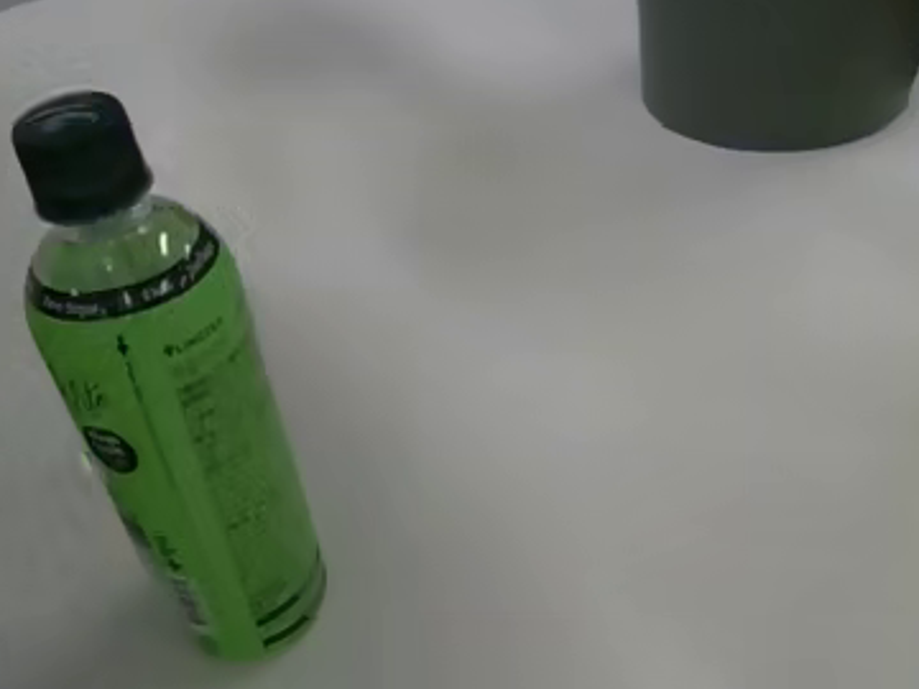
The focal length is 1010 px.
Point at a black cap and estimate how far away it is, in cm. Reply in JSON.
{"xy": [82, 154], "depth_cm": 25.1}
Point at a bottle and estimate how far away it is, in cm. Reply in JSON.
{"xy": [146, 330], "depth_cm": 27.1}
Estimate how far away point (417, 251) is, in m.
0.554
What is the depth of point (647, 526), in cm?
39.7
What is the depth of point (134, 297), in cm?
26.8
